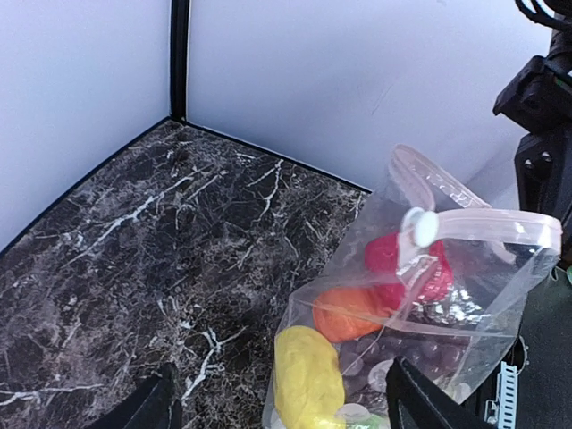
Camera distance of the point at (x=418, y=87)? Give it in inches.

19.5 in

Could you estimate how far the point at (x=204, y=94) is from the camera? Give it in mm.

683 mm

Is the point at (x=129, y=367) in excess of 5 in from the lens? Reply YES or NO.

YES

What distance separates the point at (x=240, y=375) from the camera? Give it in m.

0.323 m

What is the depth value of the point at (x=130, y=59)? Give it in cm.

50.7 cm

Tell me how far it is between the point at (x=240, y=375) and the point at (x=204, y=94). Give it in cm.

61.3 cm

